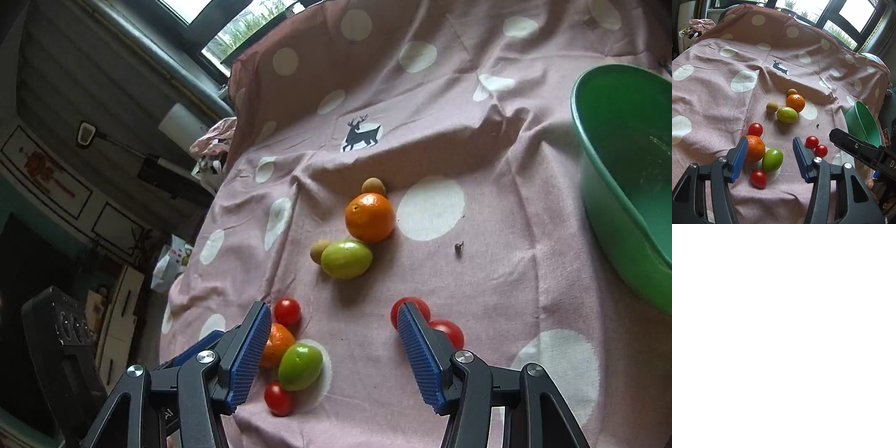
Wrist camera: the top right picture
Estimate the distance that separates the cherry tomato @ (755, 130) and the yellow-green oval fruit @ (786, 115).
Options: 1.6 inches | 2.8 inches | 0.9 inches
2.8 inches
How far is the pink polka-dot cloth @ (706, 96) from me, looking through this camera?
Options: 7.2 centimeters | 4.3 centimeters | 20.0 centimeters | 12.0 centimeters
20.0 centimeters
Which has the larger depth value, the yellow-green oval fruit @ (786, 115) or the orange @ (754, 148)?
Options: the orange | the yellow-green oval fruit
the yellow-green oval fruit
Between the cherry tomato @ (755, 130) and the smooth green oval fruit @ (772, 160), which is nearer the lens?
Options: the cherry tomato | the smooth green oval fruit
the smooth green oval fruit
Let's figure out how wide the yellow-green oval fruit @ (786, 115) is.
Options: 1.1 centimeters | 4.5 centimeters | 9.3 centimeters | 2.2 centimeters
4.5 centimeters
